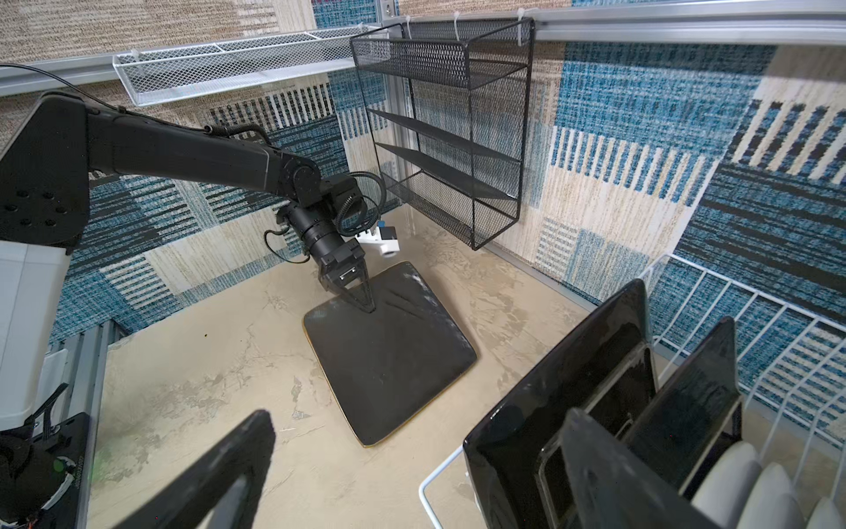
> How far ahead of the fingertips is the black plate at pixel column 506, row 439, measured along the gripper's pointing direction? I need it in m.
0.061 m.
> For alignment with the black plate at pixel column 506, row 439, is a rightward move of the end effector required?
Yes.
